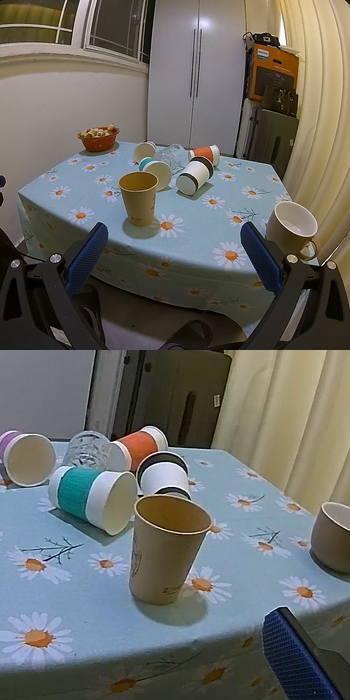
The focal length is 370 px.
| camera-nearest of the brown paper cup at (x=167, y=550) and the purple cup at (x=26, y=457) | the brown paper cup |
| the teal-sleeved cup at (x=94, y=499) distance from lens | 40.5 centimeters |
| distance camera to the beige mug at (x=345, y=538) | 45.4 centimeters |
| shallower of point (x=130, y=692) and the black-banded white cup at (x=163, y=476) | point (x=130, y=692) |
| point (x=230, y=366) vs point (x=176, y=633) nearer | point (x=176, y=633) |
